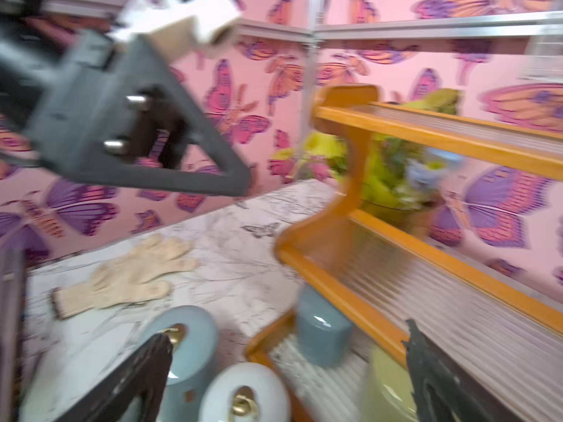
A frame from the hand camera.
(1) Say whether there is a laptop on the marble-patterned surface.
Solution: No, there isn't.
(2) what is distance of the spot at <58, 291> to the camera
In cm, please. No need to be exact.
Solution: 40 centimetres
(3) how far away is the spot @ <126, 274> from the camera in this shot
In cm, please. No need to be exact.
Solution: 44 centimetres
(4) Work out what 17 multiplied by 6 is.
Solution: 17 multiplied by 6 is 102.
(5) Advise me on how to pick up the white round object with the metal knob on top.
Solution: Grip it by the knob and lift gently.
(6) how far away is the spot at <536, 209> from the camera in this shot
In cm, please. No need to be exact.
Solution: 45 centimetres
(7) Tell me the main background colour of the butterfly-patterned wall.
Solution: The wall behind the butterflies is pink.
